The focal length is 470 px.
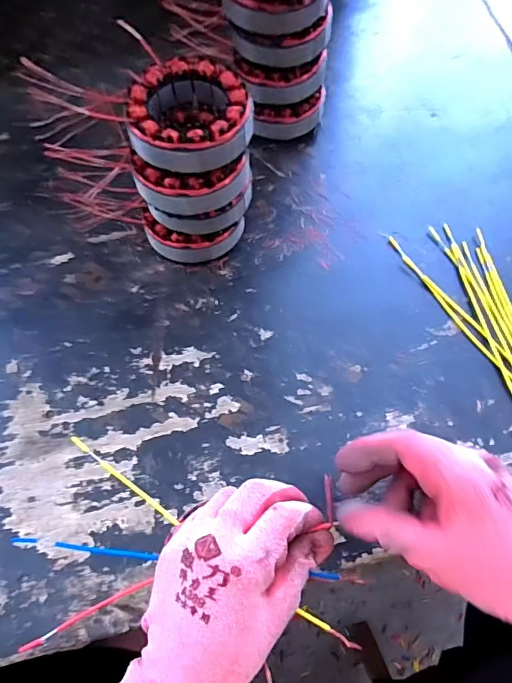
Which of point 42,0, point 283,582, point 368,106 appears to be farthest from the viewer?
point 42,0

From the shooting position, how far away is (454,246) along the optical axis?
0.43 m

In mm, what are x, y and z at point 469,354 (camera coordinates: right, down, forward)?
(176, 12, 380)

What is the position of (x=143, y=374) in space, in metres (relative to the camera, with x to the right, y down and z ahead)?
(-0.091, 0.029, 0.381)

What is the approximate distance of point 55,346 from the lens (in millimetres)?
392

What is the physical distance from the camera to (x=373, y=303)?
1.342 ft

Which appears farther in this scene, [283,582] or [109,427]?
[109,427]

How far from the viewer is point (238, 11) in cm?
41.7

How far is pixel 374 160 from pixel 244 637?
1.434 feet

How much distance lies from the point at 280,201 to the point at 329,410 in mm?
216

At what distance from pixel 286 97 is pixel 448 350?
27.6 cm

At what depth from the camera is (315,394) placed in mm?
368

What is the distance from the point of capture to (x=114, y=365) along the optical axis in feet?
1.26

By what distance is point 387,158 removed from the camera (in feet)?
1.59

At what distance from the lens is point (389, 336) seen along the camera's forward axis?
392mm

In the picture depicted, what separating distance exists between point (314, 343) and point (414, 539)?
0.624 feet

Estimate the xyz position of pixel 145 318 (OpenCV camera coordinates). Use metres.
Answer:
(-0.094, -0.017, 0.406)

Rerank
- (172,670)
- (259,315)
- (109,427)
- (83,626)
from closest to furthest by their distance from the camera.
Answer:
(172,670), (83,626), (109,427), (259,315)

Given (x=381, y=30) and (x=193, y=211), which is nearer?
(x=193, y=211)

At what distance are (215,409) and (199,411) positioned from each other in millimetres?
12

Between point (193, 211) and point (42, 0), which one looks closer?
point (193, 211)

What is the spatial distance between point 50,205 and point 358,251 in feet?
0.97

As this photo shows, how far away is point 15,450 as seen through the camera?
0.35m
